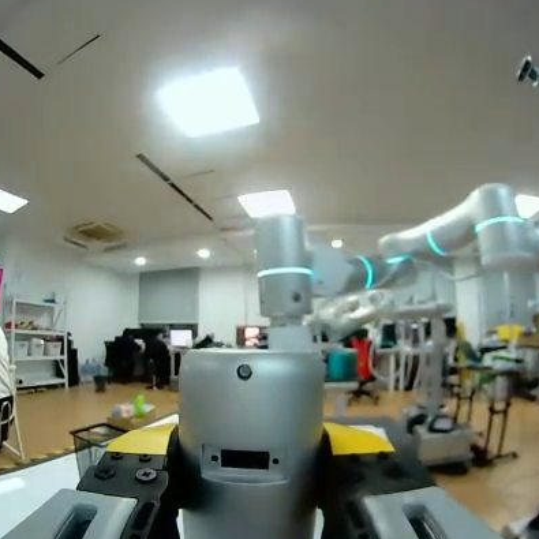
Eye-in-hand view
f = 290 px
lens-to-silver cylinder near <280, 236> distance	496 millimeters
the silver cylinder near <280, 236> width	89 millimeters
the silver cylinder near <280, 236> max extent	189 millimeters
